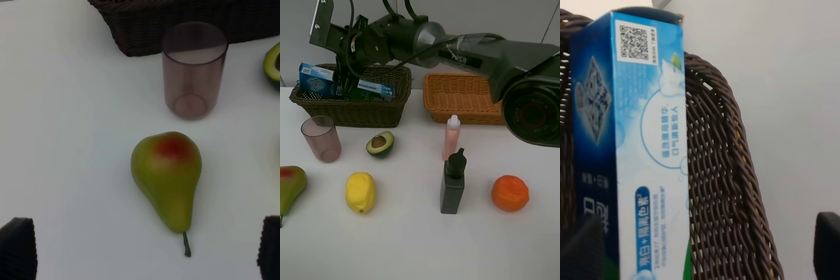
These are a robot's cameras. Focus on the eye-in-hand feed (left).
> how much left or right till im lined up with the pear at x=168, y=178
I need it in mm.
right by 25 millimetres
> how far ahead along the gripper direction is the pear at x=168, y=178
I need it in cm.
roughly 19.1 centimetres
